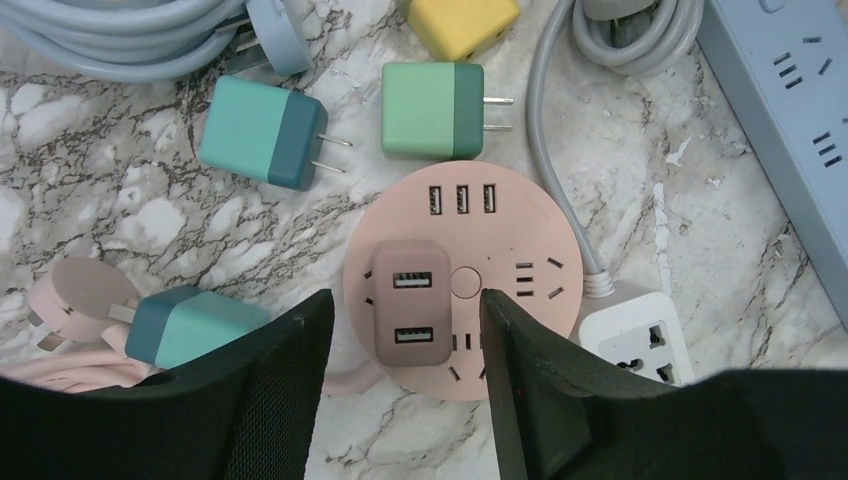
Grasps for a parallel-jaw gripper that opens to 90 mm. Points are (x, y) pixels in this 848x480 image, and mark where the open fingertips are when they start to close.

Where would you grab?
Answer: [[260, 205], [294, 76]]

